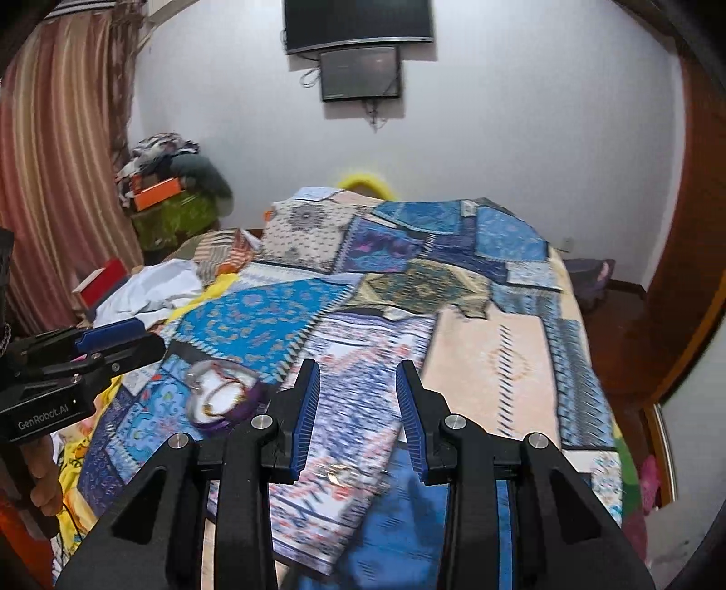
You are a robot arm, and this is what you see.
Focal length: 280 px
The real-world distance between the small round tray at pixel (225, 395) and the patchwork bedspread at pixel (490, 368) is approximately 313 millimetres.
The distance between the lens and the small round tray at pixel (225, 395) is 286 millimetres.
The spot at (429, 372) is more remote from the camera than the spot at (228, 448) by 218 millimetres.
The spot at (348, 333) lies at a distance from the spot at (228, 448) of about 317 millimetres.
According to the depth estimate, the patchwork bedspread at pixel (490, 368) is 301 millimetres from the camera.
